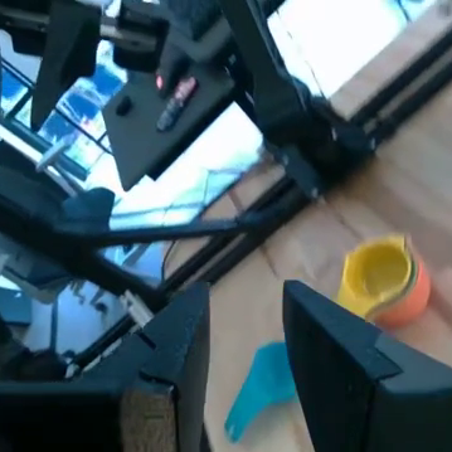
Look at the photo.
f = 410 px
Only counting the approach direction, the light blue handle @ (270,388) is forward of the fingertip plane by 28.4 centimeters.
The left/right gap between the gripper fingers and the light blue handle @ (270,388) measures 5.8 centimeters to the right.
Looking through the wrist camera, the vertical separation between the gripper's forward line and the light blue handle @ (270,388) is 28.7 centimeters down.
